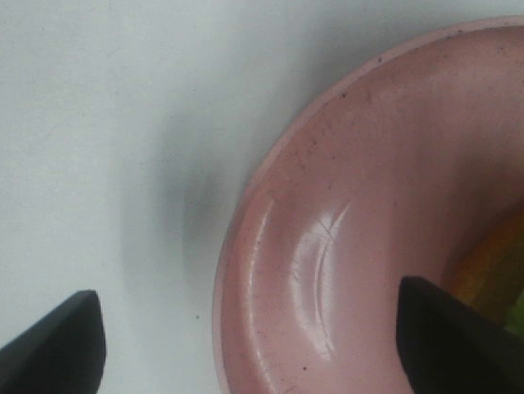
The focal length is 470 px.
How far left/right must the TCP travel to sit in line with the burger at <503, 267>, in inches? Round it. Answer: 4 inches right
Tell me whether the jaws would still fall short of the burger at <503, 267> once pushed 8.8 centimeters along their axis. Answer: no
